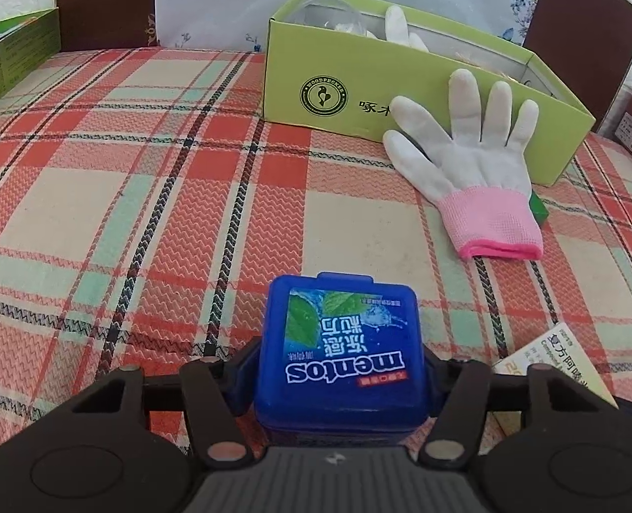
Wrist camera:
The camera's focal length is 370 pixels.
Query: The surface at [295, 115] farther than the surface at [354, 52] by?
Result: 4.8 cm.
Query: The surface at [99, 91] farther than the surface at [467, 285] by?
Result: 9.0 cm.
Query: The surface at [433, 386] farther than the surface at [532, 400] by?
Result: 3.1 cm.
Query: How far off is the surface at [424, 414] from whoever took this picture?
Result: 9.9 cm.
